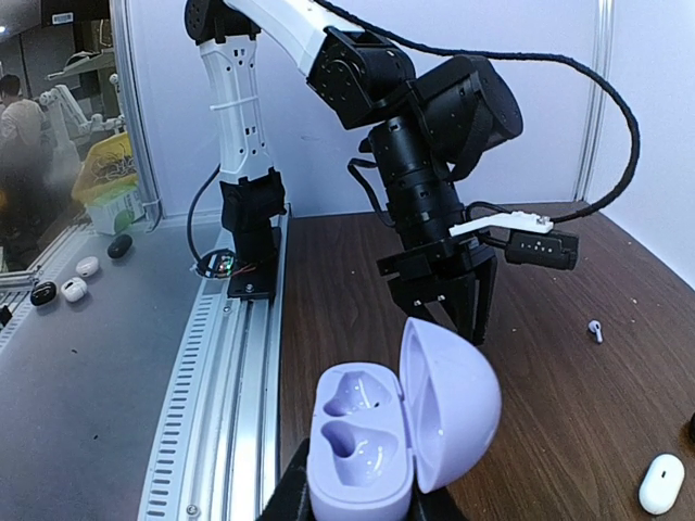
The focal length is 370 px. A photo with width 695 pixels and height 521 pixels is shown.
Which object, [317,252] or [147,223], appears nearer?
[317,252]

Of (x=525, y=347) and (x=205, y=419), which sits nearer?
(x=205, y=419)

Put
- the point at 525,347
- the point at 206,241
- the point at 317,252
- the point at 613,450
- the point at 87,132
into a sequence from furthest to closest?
the point at 87,132 > the point at 206,241 > the point at 317,252 > the point at 525,347 > the point at 613,450

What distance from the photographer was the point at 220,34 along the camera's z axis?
36.3cm

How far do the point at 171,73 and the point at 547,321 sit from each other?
761mm

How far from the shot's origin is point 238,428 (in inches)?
12.73

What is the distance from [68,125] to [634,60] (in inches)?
63.40

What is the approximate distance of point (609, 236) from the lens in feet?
2.069

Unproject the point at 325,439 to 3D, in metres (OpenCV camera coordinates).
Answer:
(-0.006, 0.039, 0.072)

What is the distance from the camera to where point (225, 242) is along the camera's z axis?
24.97 inches

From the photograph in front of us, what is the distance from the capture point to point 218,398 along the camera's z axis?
35.2 cm

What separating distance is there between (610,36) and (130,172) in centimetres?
120.2

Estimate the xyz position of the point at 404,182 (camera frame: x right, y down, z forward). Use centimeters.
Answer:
(4.0, -5.8, 27.9)

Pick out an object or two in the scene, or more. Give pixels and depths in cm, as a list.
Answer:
- case (375, 434): 7.3 cm

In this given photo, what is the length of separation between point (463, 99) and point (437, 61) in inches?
19.39

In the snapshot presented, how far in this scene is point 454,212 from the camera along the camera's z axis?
0.276 metres

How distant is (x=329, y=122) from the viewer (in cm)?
67.4

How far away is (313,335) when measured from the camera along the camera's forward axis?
17.20 inches
